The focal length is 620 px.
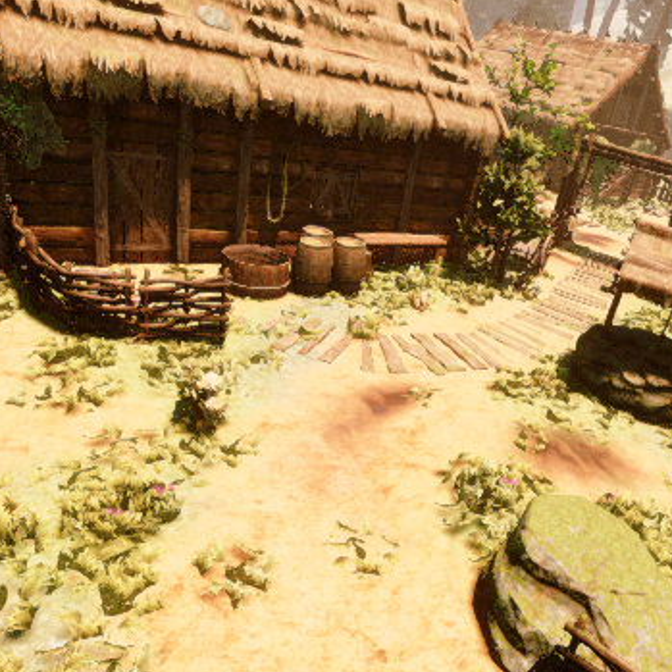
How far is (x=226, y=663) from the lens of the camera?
510 centimetres

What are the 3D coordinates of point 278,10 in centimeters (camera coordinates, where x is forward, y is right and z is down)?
(1283, -97, -624)

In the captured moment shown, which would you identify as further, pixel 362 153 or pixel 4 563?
pixel 362 153

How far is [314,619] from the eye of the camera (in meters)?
5.58

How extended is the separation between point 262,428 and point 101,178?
238 inches

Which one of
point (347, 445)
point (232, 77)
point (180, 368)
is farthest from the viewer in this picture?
point (232, 77)

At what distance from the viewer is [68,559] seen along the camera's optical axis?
5778mm

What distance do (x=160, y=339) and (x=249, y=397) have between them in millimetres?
1759

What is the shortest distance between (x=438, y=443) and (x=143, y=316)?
4.54 meters

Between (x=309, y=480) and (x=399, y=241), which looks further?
(x=399, y=241)

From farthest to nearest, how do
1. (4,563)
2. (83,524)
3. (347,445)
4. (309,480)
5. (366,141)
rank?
(366,141) > (347,445) > (309,480) > (83,524) > (4,563)

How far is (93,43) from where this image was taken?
10.8 meters

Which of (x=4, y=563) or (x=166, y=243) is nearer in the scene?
(x=4, y=563)

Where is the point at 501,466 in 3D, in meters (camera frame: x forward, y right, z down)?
(7.66, 2.17, 1.72)

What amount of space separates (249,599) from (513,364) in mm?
7087

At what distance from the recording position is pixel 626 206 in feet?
97.7

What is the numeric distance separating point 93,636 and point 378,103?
1108 centimetres

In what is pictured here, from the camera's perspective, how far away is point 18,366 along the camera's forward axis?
877 cm

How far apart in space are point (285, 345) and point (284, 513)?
13.4 ft

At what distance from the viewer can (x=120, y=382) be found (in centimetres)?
849

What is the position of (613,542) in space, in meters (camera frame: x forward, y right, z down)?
(5.53, 2.71, 2.02)

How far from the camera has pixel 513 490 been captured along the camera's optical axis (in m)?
7.24

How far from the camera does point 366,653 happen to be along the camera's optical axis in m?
5.31
